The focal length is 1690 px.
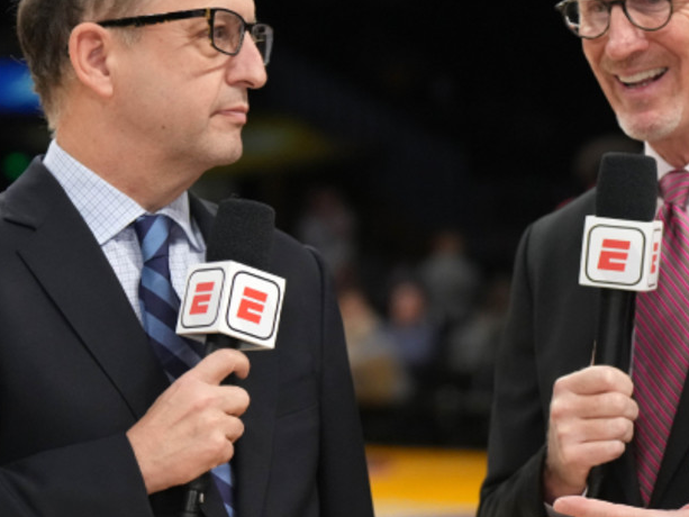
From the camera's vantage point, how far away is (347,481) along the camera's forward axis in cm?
260

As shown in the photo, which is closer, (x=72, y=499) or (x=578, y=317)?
(x=72, y=499)

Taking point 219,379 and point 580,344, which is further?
point 580,344

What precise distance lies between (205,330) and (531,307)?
75 cm

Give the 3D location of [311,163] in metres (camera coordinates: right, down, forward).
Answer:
(-0.39, -1.14, 20.32)

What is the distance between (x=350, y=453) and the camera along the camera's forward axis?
2607 millimetres

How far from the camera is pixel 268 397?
2.49 meters

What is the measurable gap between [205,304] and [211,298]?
16mm

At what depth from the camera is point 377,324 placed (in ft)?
45.1

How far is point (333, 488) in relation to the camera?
8.47 feet

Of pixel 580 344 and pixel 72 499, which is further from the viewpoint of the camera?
pixel 580 344

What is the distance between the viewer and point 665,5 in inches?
100

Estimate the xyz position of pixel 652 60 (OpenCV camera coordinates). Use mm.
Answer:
(471, -304, 2565)

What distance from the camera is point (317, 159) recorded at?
20.3 metres

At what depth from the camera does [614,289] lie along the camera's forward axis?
94.2 inches

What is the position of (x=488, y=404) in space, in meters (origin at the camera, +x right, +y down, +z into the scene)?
(1.14, 1.15, 13.32)

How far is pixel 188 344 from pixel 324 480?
0.32m

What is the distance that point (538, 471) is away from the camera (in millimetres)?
2510

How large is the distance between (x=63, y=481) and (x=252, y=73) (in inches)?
26.7

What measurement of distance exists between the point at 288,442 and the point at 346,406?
161 millimetres

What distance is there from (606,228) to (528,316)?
1.50ft
